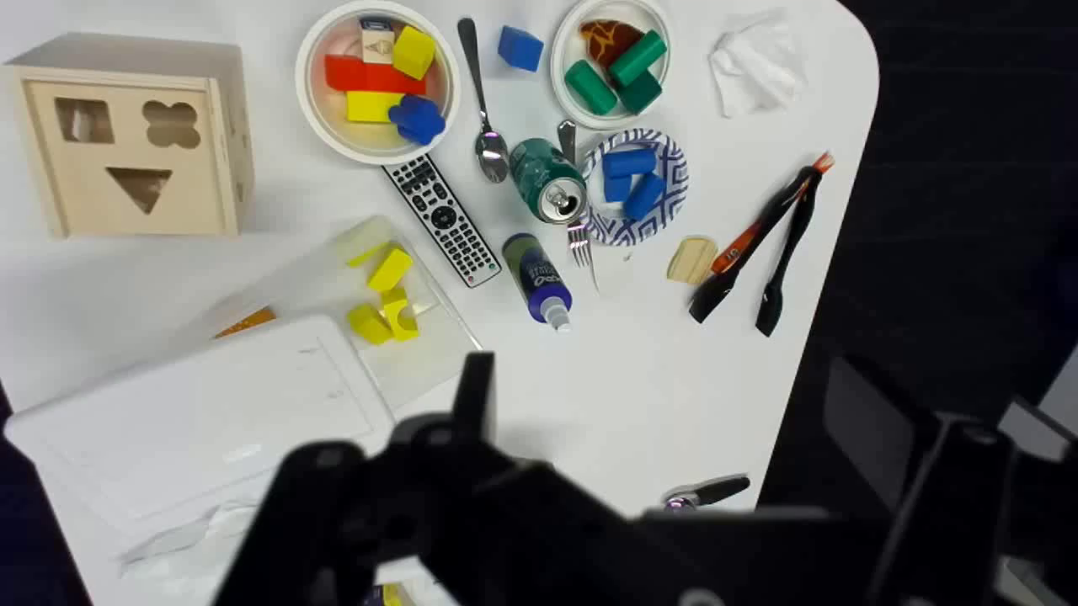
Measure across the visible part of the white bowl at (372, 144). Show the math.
True span ~ 15.3 cm
Opposite edges: (296, 82), (459, 82)
Span in pixels = 459 - 296 = 163 px
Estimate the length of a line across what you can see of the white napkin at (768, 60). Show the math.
True span ~ 11.2 cm
Opposite edges: (713, 72), (799, 54)
Span in pixels = sqrt((799 - 713)**2 + (72 - 54)**2) = 88 px
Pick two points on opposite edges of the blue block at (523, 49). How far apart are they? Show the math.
True span ~ 4.6 cm
Opposite edges: (499, 43), (541, 55)
Span in pixels = sqrt((541 - 499)**2 + (55 - 43)**2) = 44 px
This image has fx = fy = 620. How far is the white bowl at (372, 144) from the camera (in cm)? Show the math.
Distance = focal length * true span / span in pixels = 620 * 15.3 / 163 = 58.2 cm
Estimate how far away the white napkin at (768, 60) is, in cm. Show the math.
Distance = focal length * true span / span in pixels = 620 * 11.2 / 88 = 78.9 cm
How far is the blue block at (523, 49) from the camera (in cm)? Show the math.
Distance = focal length * true span / span in pixels = 620 * 4.6 / 44 = 64.8 cm
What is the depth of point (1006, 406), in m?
2.59
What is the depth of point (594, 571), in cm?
7.6
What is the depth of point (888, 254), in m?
1.94
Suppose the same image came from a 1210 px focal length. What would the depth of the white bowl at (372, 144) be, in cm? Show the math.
Distance = focal length * true span / span in pixels = 1210 * 15.3 / 163 = 113.6 cm
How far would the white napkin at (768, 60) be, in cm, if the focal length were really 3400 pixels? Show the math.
Distance = focal length * true span / span in pixels = 3400 * 11.2 / 88 = 432.7 cm
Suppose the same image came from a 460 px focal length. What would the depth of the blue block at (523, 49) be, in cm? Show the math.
Distance = focal length * true span / span in pixels = 460 * 4.6 / 44 = 48.1 cm
